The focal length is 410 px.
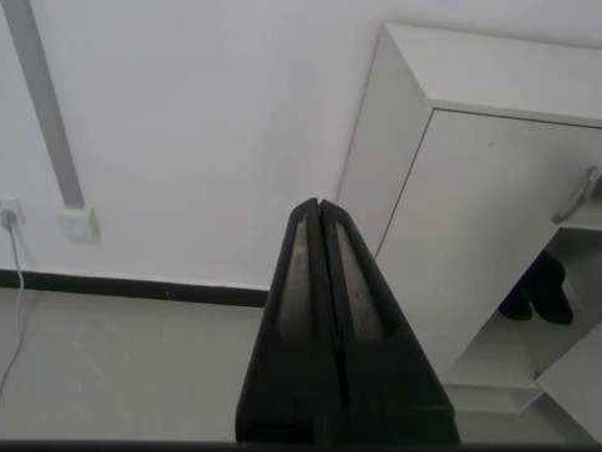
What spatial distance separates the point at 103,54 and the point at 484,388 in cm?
115.7

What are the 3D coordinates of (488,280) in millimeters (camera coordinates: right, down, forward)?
(303, 88, 674)

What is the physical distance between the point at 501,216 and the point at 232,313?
0.78 m

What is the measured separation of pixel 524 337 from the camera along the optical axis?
104.7 cm

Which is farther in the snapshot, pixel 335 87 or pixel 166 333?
pixel 166 333

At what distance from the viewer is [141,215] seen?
94.2cm

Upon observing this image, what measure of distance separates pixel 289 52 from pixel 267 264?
1.758ft

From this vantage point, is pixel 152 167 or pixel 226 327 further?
pixel 226 327

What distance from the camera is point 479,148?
0.49 meters

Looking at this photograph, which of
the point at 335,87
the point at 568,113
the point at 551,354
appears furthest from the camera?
the point at 551,354

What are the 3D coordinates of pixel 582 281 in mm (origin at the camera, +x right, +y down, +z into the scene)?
(594, 118, 883)

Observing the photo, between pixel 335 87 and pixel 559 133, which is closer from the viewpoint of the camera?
pixel 559 133

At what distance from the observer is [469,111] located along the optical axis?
0.45 metres

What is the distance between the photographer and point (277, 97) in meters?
0.76

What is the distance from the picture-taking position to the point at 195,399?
0.97 meters

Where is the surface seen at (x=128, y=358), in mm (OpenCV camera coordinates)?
(-436, 334, 1016)

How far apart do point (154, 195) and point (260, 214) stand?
0.782ft

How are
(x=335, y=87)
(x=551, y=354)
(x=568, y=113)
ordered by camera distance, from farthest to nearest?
(x=551, y=354), (x=335, y=87), (x=568, y=113)

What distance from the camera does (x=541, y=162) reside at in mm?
512

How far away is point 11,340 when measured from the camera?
100.8 cm

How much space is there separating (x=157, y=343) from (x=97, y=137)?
0.54 meters

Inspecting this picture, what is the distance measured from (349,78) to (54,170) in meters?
0.61

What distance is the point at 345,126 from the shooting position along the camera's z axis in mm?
798
